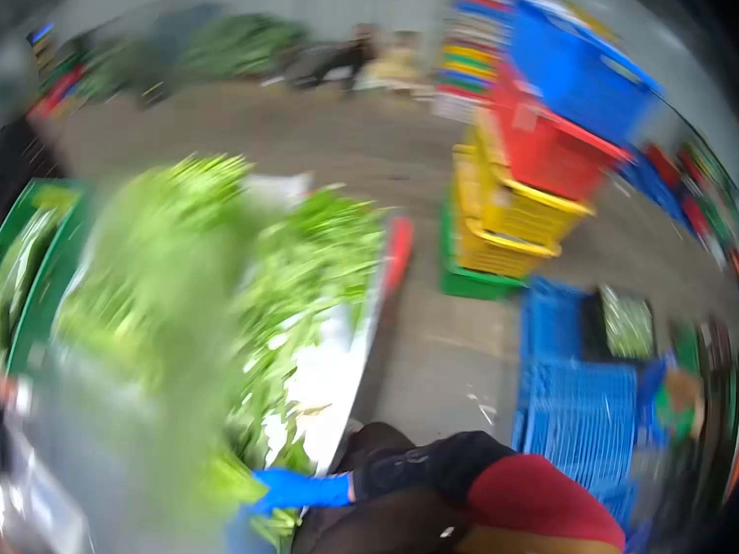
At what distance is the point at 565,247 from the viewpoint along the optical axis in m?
1.11

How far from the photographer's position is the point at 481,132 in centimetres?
97.1

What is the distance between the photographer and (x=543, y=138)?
69.0cm

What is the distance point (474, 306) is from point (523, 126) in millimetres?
1040

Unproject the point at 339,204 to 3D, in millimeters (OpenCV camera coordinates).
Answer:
(-82, -202, 825)

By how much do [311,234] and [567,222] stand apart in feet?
3.31

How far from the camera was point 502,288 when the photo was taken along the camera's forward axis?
4.752ft

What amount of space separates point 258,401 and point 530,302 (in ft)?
4.43

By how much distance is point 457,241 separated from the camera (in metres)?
1.35

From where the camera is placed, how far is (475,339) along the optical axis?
1473mm

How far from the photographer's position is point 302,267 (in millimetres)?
704

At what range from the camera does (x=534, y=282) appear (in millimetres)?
1330

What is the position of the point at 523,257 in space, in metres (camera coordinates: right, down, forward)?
(0.706, -0.084, 1.243)

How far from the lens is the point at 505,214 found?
3.443 feet

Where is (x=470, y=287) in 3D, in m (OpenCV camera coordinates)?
(0.525, 0.054, 1.501)

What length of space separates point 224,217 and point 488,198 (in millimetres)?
910
